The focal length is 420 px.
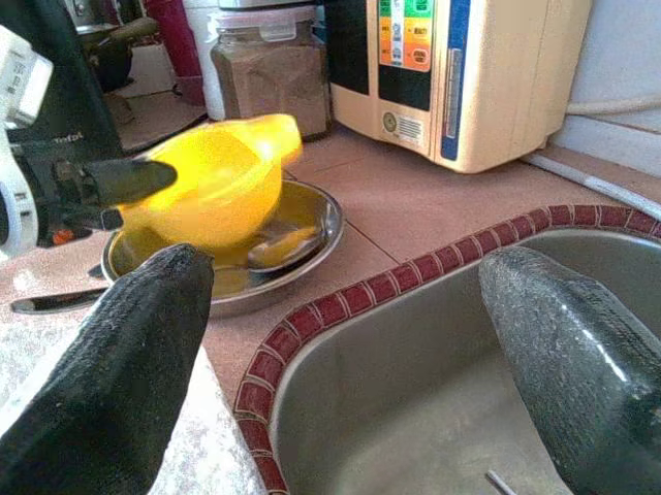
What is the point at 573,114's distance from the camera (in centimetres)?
40.9

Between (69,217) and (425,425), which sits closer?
(69,217)

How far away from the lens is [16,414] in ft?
0.170

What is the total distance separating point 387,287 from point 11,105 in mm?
247

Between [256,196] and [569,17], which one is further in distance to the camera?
[569,17]

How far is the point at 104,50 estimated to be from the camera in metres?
0.518

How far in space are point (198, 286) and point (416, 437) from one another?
0.312 metres

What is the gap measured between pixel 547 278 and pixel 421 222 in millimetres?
258

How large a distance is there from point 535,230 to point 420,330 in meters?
0.123

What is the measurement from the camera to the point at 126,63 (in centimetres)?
59.3

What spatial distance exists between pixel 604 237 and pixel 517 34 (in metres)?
0.168

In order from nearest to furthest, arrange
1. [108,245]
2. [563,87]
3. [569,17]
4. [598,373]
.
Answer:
1. [598,373]
2. [108,245]
3. [569,17]
4. [563,87]

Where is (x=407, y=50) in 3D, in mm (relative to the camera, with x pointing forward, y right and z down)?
(349, 66, -162)

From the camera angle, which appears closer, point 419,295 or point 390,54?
point 419,295

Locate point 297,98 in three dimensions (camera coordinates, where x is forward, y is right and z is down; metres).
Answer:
(0.459, -0.035, -0.158)

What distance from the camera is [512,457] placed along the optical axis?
331mm

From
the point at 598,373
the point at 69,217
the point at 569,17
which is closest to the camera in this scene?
the point at 598,373

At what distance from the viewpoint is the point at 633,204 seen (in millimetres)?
317

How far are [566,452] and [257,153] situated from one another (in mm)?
253

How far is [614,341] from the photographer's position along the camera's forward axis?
0.061 meters

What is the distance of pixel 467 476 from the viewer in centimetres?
32.1

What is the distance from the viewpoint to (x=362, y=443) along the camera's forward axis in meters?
0.327

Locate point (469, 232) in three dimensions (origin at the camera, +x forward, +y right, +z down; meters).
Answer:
(0.316, 0.108, -0.006)
